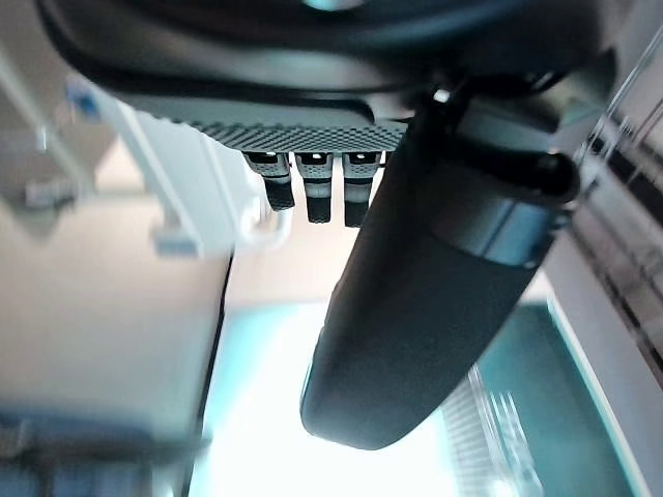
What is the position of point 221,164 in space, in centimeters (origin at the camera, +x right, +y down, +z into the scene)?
(-17.2, -13.1, 43.2)

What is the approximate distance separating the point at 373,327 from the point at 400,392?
1.8 centimetres

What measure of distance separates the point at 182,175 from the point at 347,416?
17.75 inches

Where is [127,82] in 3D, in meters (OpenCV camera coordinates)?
(-0.035, -0.028, 0.050)

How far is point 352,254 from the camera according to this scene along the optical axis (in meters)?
0.071

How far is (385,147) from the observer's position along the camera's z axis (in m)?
0.083

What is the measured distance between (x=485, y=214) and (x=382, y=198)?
2.0 cm

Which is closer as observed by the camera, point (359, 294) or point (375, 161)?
point (359, 294)

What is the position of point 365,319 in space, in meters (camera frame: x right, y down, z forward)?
(0.004, 0.012, 0.066)

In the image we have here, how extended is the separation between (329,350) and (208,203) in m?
0.466

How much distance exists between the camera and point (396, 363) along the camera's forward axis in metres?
0.068

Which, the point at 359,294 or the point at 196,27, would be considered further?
the point at 359,294

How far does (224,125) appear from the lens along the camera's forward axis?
0.063 meters

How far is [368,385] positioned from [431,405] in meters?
0.015

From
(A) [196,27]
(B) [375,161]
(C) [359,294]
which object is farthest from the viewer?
(B) [375,161]

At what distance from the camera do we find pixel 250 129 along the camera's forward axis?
2.71 inches

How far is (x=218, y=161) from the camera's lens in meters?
0.427

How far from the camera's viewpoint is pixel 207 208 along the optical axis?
1.592 ft

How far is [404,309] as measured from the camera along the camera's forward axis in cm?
6.2

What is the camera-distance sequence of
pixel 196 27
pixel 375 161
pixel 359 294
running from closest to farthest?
1. pixel 196 27
2. pixel 359 294
3. pixel 375 161

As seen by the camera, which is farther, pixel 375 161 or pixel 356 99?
pixel 375 161

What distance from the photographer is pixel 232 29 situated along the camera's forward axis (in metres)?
0.044

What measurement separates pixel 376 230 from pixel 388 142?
0.027 m
